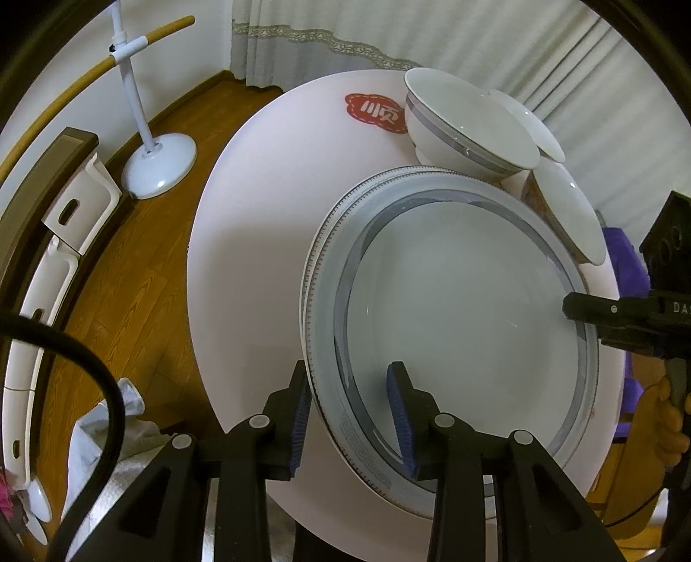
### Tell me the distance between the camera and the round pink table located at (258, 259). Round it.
17 cm.

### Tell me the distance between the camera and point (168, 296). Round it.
85 cm.

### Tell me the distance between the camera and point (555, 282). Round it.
18 cm.

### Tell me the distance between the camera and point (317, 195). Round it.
20 cm.

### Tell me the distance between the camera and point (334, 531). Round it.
13 cm.

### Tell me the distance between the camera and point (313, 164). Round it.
20 cm.

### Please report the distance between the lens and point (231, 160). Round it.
19 cm.

